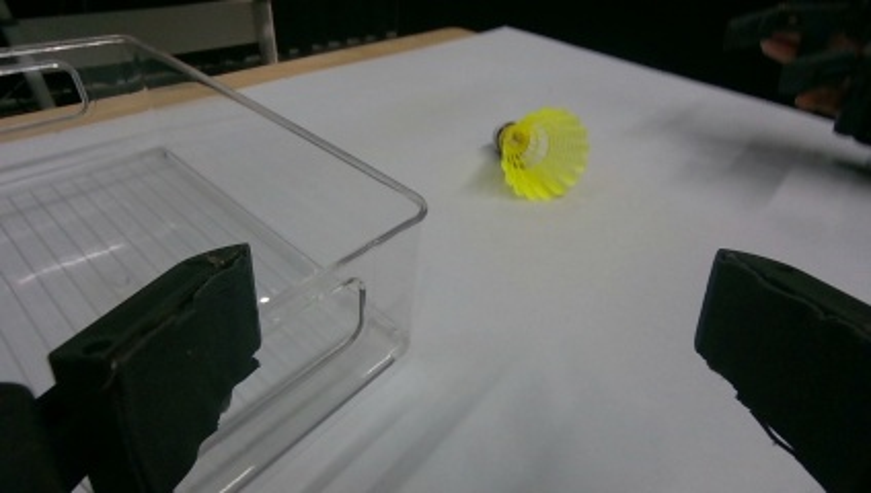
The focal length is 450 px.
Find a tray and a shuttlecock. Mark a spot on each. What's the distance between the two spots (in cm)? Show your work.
Tray: at (159, 171), depth ≈ 29.8 cm
Shuttlecock: at (543, 146), depth ≈ 32.3 cm
Offset in the image plane ≈ 26.5 cm
Depth offset = 32.3 - 29.8 = 2.5 cm
Straight-line distance = √(offset in the image plane² + depth offset²) = √(26.5² + 2.5²) = 26.6 cm
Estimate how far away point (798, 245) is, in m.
0.307
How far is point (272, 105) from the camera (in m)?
0.390
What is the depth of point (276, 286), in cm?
23.0
